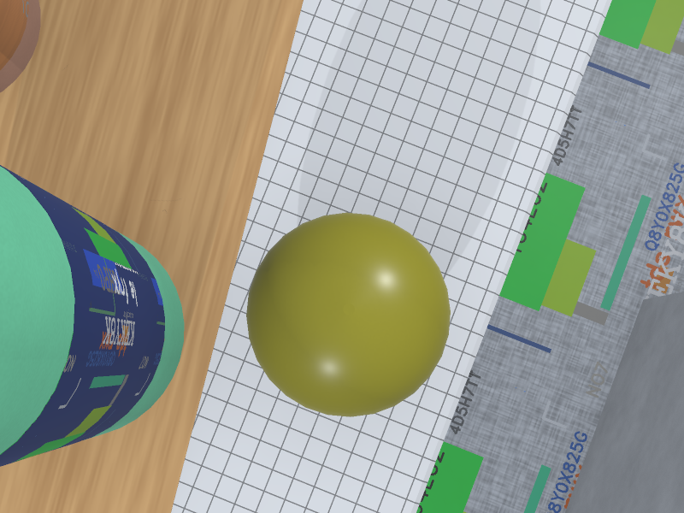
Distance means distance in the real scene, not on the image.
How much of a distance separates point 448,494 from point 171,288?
37.17 inches

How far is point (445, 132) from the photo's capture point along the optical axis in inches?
14.69

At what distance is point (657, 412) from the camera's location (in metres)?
1.038

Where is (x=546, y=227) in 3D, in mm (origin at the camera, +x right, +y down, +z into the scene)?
(257, -37, 1270)

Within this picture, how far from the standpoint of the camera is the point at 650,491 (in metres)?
0.971

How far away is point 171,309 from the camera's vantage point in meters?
0.342

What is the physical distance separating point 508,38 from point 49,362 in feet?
0.772

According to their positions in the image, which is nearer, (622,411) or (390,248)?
(390,248)

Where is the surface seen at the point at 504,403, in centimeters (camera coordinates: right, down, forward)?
(20.1, 18.2, 124.8)

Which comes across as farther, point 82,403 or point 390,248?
point 390,248

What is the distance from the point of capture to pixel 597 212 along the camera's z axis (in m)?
1.272

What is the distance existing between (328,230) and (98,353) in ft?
0.316

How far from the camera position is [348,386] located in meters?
0.306

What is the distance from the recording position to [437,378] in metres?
0.364

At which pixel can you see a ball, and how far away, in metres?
(348, 315), 0.300 metres

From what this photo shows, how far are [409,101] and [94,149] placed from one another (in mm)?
117

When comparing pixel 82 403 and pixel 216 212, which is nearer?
pixel 82 403

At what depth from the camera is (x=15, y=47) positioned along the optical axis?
35.9 centimetres
